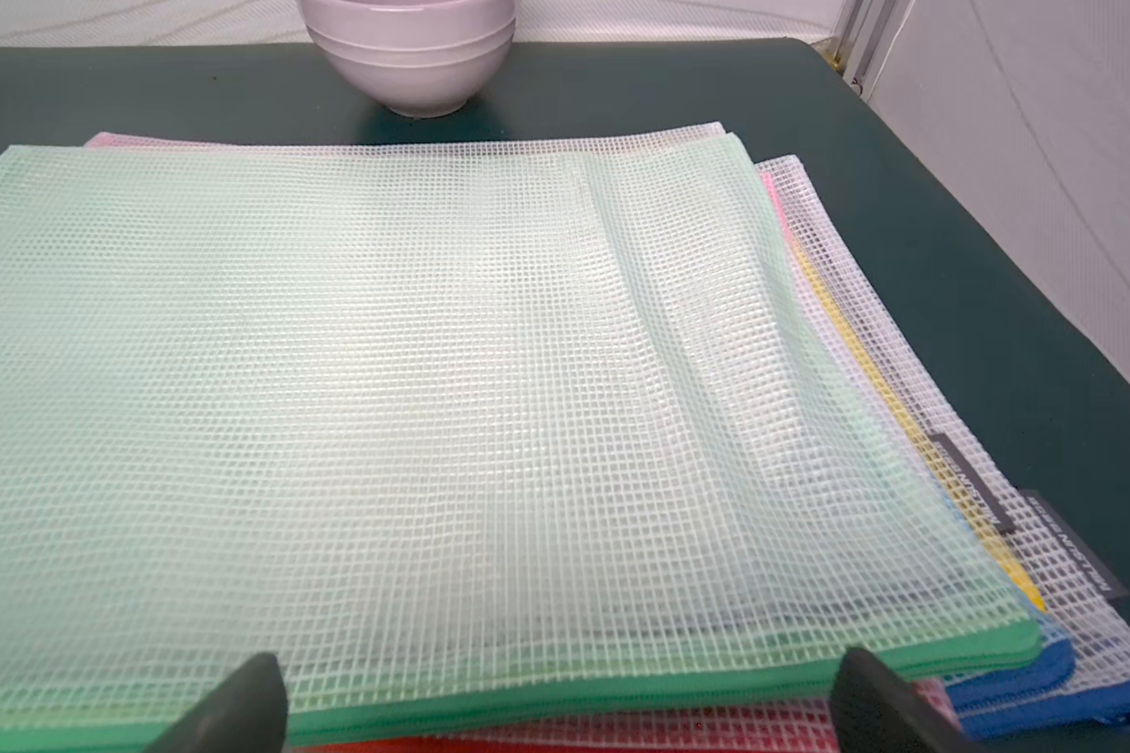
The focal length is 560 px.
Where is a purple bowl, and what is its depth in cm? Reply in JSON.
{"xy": [402, 14], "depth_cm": 25.3}
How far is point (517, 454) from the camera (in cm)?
18.4
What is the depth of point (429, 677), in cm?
14.1
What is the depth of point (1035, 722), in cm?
14.8
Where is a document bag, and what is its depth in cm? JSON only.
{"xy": [343, 398], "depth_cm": 19.7}
